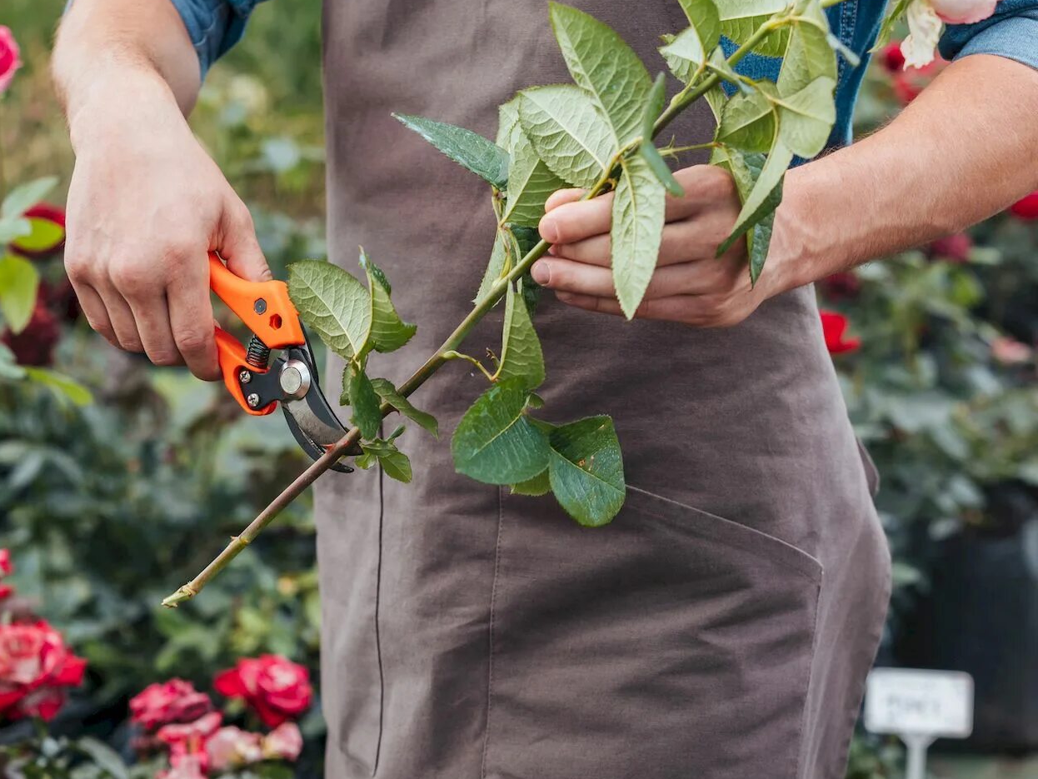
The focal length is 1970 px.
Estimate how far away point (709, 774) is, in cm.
105.8
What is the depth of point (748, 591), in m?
1.061
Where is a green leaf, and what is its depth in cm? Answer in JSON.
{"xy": [636, 231], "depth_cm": 82.7}
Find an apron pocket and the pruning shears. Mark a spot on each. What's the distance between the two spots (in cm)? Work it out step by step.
Apron pocket: pixel (648, 661), depth ≈ 105.9 cm
Pruning shears: pixel (273, 360), depth ≈ 101.9 cm
Offset in the image plane ≈ 25.6 cm
Depth offset = 105.9 - 101.9 = 4.0 cm
Total distance = √(offset in the image plane² + depth offset²) = √(25.6² + 4.0²) = 25.9 cm
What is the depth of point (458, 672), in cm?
109.3
